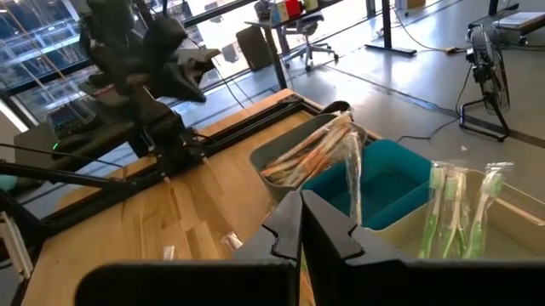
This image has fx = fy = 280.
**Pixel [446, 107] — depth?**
78.3 inches from the camera.

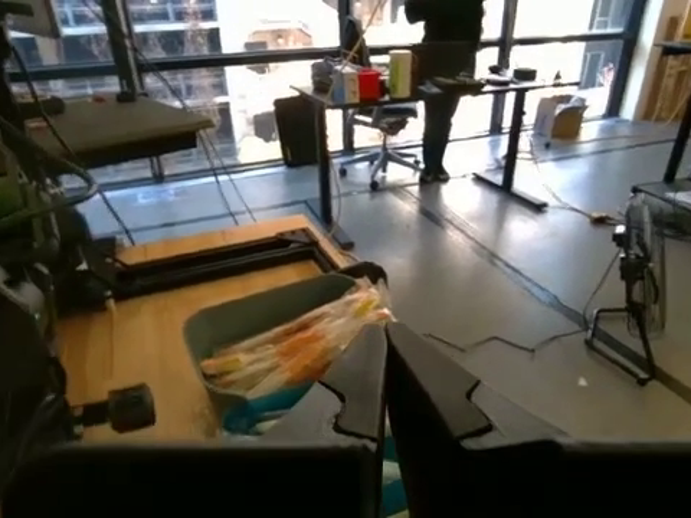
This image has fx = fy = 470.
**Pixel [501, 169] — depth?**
143.4 inches from the camera.

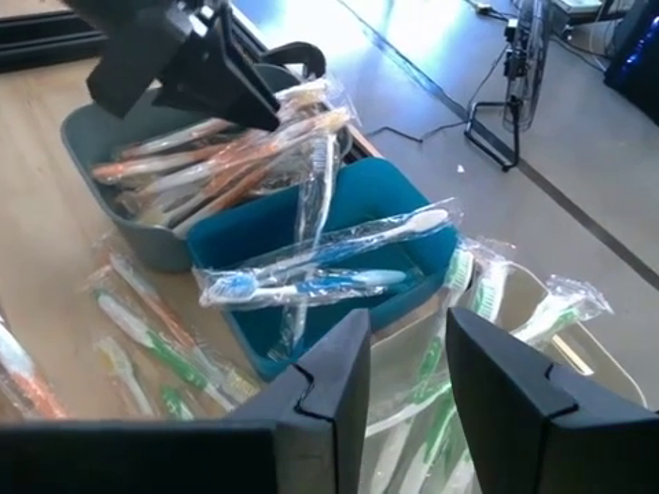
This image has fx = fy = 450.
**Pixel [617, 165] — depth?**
76.2 inches from the camera.

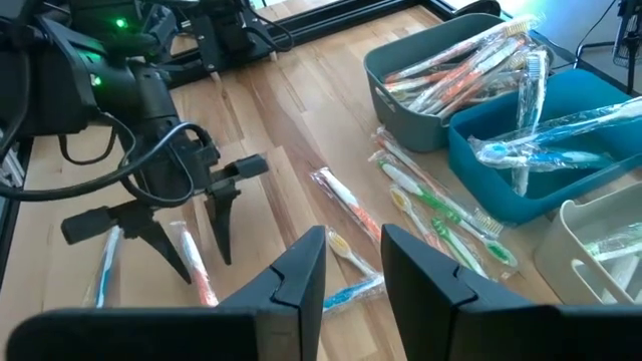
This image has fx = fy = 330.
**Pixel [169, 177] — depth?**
11.1 inches from the camera.

